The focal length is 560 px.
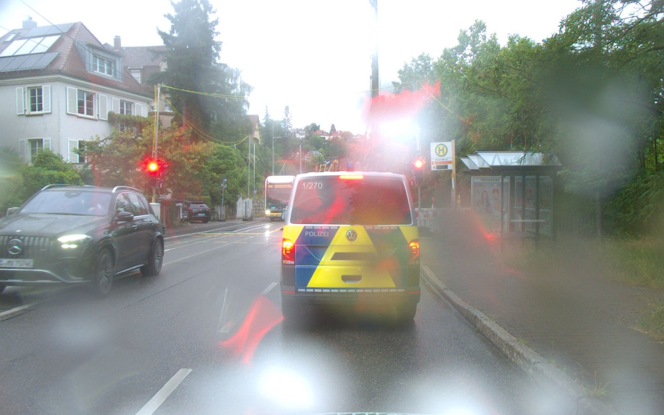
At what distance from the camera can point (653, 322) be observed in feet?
20.7

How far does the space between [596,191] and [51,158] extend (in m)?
26.8

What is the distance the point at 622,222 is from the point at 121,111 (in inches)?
1262

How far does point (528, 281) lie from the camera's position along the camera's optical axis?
10.7 meters

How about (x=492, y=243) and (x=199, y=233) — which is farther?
(x=199, y=233)

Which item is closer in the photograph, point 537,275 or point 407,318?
point 407,318

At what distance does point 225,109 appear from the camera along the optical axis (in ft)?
167

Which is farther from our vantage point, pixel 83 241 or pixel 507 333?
pixel 83 241

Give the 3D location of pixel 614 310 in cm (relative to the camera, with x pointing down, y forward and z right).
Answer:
(136, 777, 392)

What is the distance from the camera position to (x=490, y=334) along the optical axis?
21.6ft

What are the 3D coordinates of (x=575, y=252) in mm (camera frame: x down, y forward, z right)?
(953, 12284, 5336)

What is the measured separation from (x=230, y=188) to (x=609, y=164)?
30039mm

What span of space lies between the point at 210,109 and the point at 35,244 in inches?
1494

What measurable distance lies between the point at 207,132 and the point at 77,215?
3942cm

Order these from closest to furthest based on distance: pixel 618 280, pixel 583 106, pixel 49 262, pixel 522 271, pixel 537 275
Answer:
pixel 49 262 → pixel 618 280 → pixel 537 275 → pixel 522 271 → pixel 583 106

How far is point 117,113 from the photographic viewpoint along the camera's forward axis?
1512 inches

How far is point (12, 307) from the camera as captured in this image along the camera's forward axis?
8233mm

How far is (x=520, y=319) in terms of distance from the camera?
22.8 feet

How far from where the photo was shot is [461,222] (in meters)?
23.1

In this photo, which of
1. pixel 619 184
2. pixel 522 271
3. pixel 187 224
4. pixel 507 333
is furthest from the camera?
pixel 187 224

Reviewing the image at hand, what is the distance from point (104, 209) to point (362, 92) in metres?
14.0

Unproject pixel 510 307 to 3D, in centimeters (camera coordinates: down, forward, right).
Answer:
(135, 797, 255)

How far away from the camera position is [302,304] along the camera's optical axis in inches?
275
